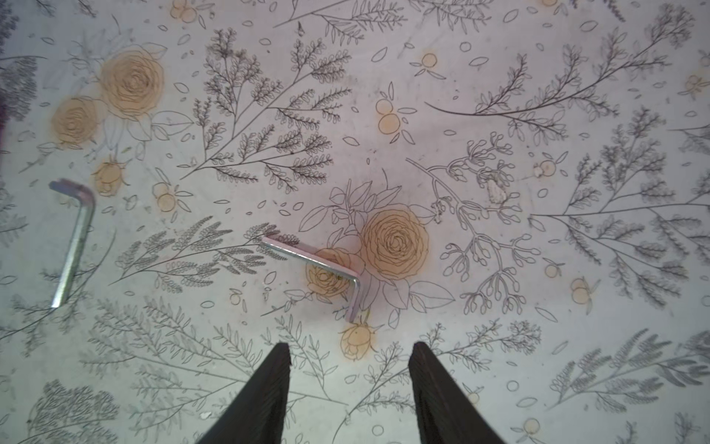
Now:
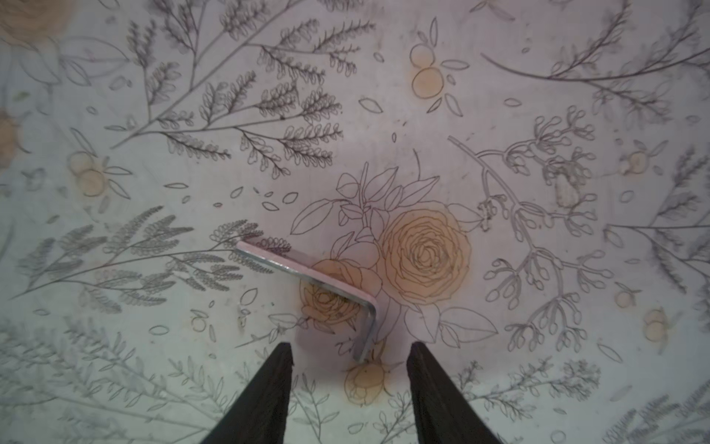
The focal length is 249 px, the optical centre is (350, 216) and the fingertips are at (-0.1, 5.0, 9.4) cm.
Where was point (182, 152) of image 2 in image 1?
[226, 179]
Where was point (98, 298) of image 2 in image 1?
[167, 282]
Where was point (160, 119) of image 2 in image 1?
[212, 158]
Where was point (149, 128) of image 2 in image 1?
[205, 164]
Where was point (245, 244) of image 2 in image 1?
[268, 239]
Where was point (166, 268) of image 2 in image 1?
[213, 259]
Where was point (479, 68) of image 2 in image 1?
[424, 111]
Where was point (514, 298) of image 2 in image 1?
[465, 273]
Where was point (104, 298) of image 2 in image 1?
[171, 282]
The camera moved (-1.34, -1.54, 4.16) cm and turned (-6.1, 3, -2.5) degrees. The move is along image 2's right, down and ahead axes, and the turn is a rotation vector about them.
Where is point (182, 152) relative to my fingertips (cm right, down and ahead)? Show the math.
In image 1: (226, 179)
Lens distortion: small
With the camera's turn undone = (226, 179) rotated by (6.1, -3, 2.5) degrees = (209, 144)
Shift in x = 209 - 182 = 27 px
Pixels from centre = 209 - 350 = -141 px
Depth = (focal length * move right - pixels from centre * move ahead) / shift = (249 * (-1.34) - (-141) * 4.16) / 27 = (-333.66 - (-586.56)) / 27 = 252.9 / 27 = 9.4 cm
Right of the camera ~ -6.3 cm
Down from the camera ~ -2.2 cm
Offset = (right, down, depth) - fingertips = (-6.3, -2.2, 9.4) - (-0.1, 5.0, 9.4) = (-6.2, -7.2, 0.0) cm
Is that point where the fingertips would close? no
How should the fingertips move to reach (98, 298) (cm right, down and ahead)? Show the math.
In image 1: (167, 282)
Lens distortion: small
With the camera's turn undone = (167, 282) rotated by (6.1, -3, 2.5) degrees = (148, 248)
Shift in x = 148 - 98 = 50 px
Pixels from centre = 148 - 350 = -202 px
Depth = (focal length * move right - pixels from centre * move ahead) / shift = (249 * (-1.34) - (-202) * 4.16) / 50 = (-333.66 - (-840.32)) / 50 = 506.66 / 50 = 10.1 cm
Right of the camera ~ -10.3 cm
Down from the camera ~ 3.1 cm
Offset = (right, down, depth) - fingertips = (-10.3, 3.1, 10.1) - (-0.1, 5.0, 9.4) = (-10.2, -1.9, 0.7) cm
Is that point where the fingertips would close? no
